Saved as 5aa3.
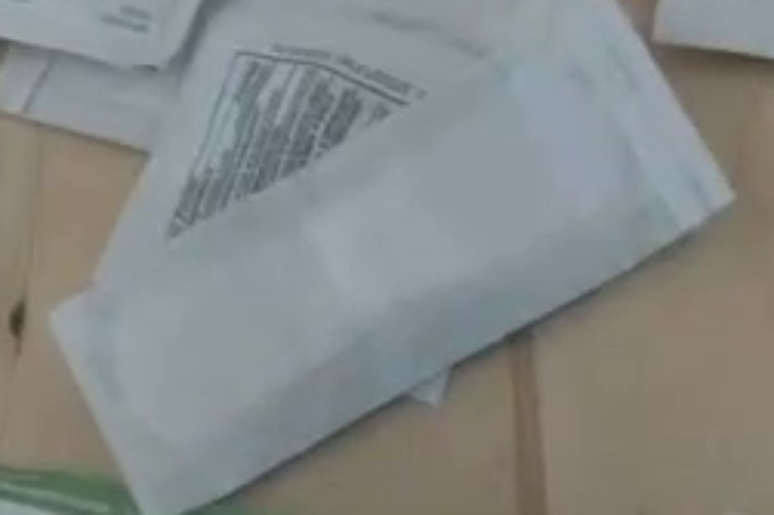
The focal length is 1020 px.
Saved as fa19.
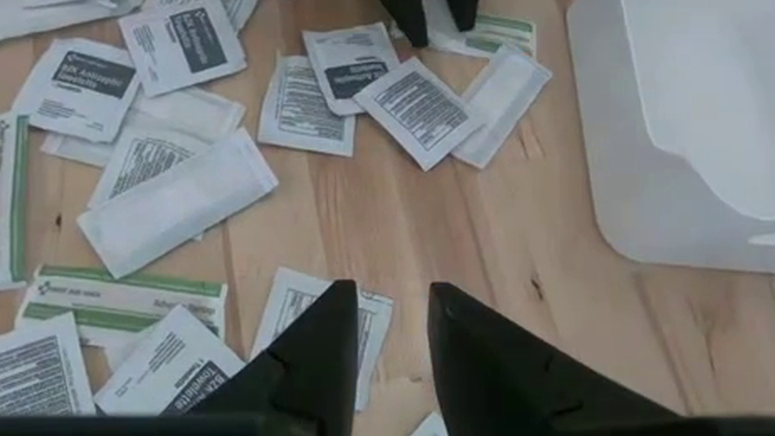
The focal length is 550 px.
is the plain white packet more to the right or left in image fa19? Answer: left
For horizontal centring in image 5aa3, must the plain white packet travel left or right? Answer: left
